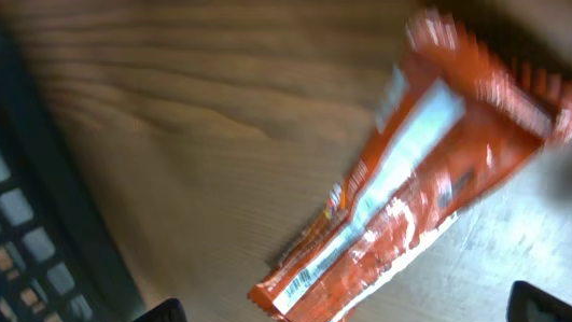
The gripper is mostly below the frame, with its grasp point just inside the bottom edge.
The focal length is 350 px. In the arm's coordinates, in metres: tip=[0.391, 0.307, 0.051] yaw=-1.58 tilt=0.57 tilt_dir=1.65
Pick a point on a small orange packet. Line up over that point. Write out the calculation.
Small orange packet: pixel (468, 119)
Going straight down, the gripper lands at: (389, 257)
Gap right in the image ≈ 0.017 m
Gap up in the image ≈ 0.049 m
Image right, in the arm's axes = (cos(yaw), sin(yaw)) = (cos(-1.58), sin(-1.58)) = (-0.009, -1.000)
Image up, in the arm's axes = (-sin(yaw), cos(yaw)) = (1.000, -0.009)
Move = gap right · image right + gap up · image up = 0.017 · (-0.009, -1.000) + 0.049 · (1.000, -0.009) = (0.049, -0.017) m
Goal = tip + move = (0.391, 0.307) + (0.049, -0.017) = (0.440, 0.290) m
Length of the move = √(0.049² + (-0.017)²) = 0.052 m
Lined up to begin with (within 0.02 m)? 0.052 ≥ 0.02, so no
